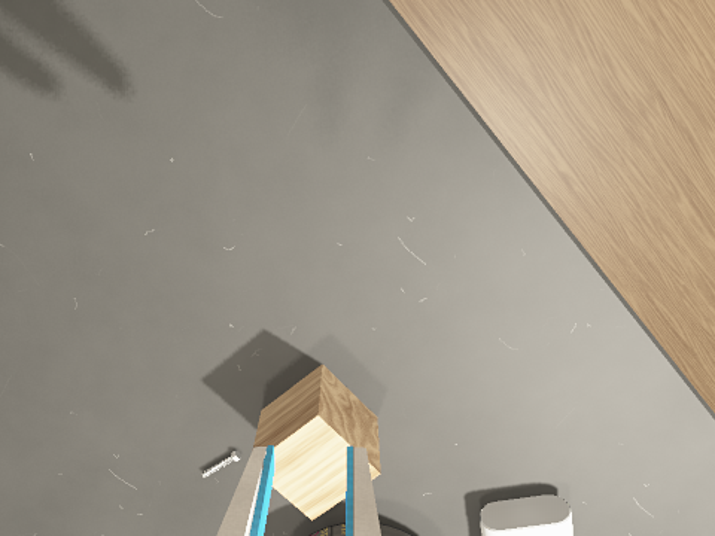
distance the bolt located at [222, 463] to the block located at [316, 439] (centimeters): 7.1
greater camera distance (the block located at [316, 439], the point at [437, 447]): point at [437, 447]
the point at [539, 29] to the point at [601, 411] straight line (centimeters): 65.8
the bolt located at [222, 463] depth (from camera) (centimeters): 30.1
the point at [665, 472] vs the point at [313, 225] farther: point at [665, 472]
